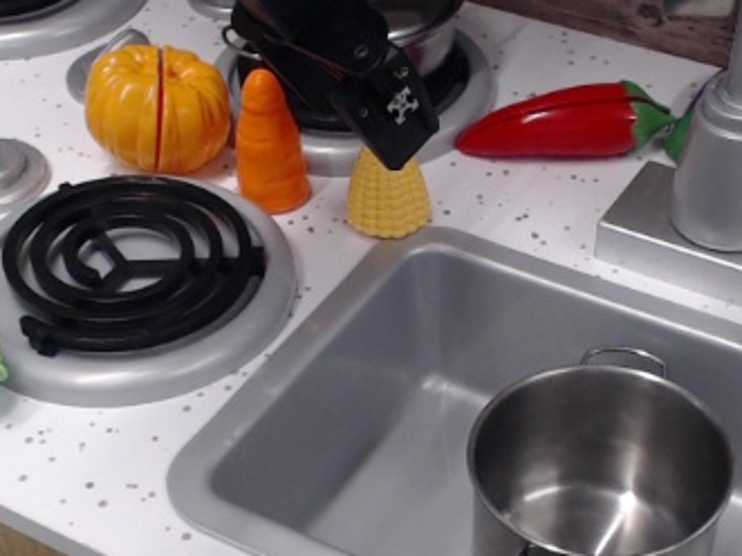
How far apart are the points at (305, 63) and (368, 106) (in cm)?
7.4
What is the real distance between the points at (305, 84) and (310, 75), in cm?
0.4
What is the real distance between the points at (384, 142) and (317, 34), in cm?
4.5
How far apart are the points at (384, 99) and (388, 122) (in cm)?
1.6
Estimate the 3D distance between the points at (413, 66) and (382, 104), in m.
0.017
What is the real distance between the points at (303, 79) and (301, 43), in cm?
6.7
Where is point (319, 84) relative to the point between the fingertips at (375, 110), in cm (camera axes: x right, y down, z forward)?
-2.3, -1.3, 1.1
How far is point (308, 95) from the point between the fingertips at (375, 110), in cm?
3.1
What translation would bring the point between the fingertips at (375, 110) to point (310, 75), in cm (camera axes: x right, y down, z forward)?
-2.6, -1.5, 0.5
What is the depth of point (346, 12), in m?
0.469
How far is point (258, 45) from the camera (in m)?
0.517
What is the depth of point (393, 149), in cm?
49.7
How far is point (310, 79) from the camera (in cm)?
54.1
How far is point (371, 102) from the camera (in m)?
0.474
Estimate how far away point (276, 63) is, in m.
0.527
